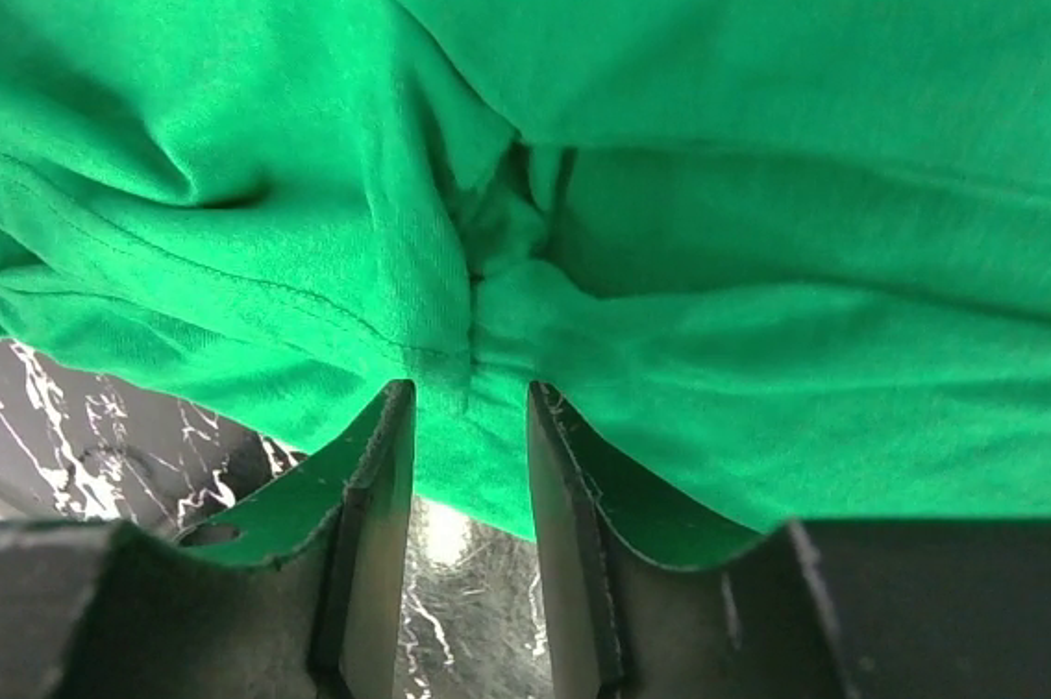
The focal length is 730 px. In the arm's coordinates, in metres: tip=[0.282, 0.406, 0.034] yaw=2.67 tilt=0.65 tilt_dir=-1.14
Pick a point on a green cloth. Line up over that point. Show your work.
Green cloth: pixel (681, 139)
Going straight down, the gripper lands at: (490, 378)
Gap right in the picture ≈ 0.034 m
Gap up in the picture ≈ 0.056 m
Picture right, in the arm's axes = (cos(yaw), sin(yaw)) = (cos(2.67), sin(2.67)) = (-0.891, 0.454)
Picture up, in the arm's axes = (-sin(yaw), cos(yaw)) = (-0.454, -0.891)
Move = gap right · picture right + gap up · picture up = 0.034 · (-0.891, 0.454) + 0.056 · (-0.454, -0.891) = (-0.056, -0.034) m
Target = tip + move = (0.282, 0.406) + (-0.056, -0.034) = (0.226, 0.372) m
Distance to move = √((-0.056)² + (-0.034)²) = 0.066 m
Lined up to begin with (within 0.02 m)? 0.066 ≥ 0.02, so no
